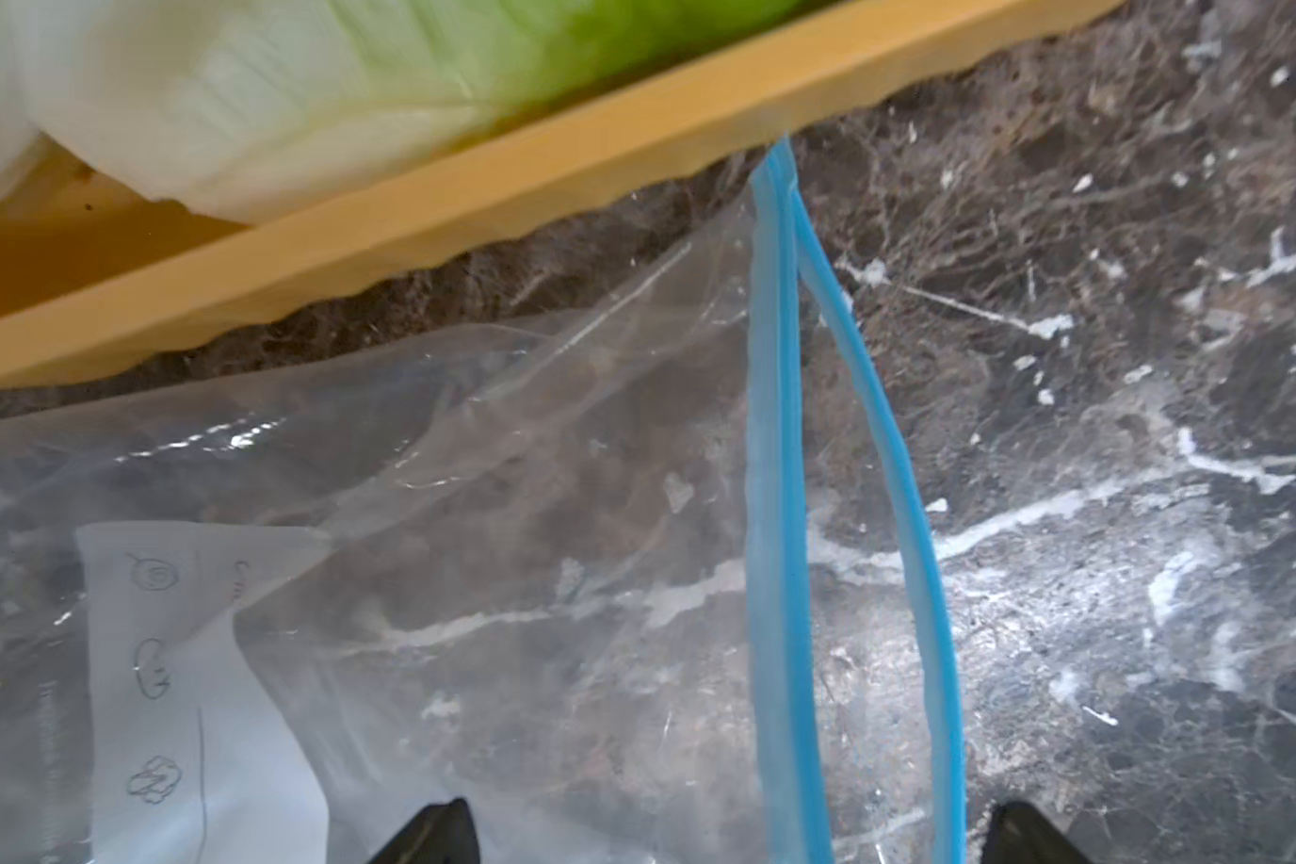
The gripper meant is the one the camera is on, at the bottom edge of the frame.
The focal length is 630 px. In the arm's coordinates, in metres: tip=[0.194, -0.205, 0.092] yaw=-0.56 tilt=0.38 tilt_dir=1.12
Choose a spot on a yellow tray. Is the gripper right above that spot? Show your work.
Yellow tray: at (62, 307)
Where the gripper would land: (737, 642)
Offset right in the picture ≈ -0.109 m
Offset up in the picture ≈ 0.077 m
Picture right, in the arm's axes = (cos(yaw), sin(yaw)) = (cos(-0.56), sin(-0.56)) = (0.847, -0.531)
Picture up, in the arm's axes = (-sin(yaw), cos(yaw)) = (0.531, 0.847)
Move = offset right × picture right + offset up × picture up = -0.109 × (0.847, -0.531) + 0.077 × (0.531, 0.847) = (-0.051, 0.123) m
New position = tip + move = (0.194, -0.205) + (-0.051, 0.123) = (0.143, -0.082) m
Distance to move = √((-0.051)² + 0.123²) = 0.133 m
Lined up (within 0.02 m)? 0.133 ≥ 0.02, so no
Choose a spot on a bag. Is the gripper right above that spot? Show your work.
Bag: at (470, 621)
Where the gripper would land: (737, 642)
Offset right in the picture ≈ -0.076 m
Offset up in the picture ≈ 0.005 m
Picture right, in the arm's axes = (cos(yaw), sin(yaw)) = (cos(-0.56), sin(-0.56)) = (0.847, -0.531)
Picture up, in the arm's axes = (-sin(yaw), cos(yaw)) = (0.531, 0.847)
Move = offset right × picture right + offset up × picture up = -0.076 × (0.847, -0.531) + 0.005 × (0.531, 0.847) = (-0.062, 0.045) m
New position = tip + move = (0.194, -0.205) + (-0.062, 0.045) = (0.132, -0.160) m
Distance to move = √((-0.062)² + 0.045²) = 0.077 m
Lined up (within 0.02 m)? 0.077 ≥ 0.02, so no
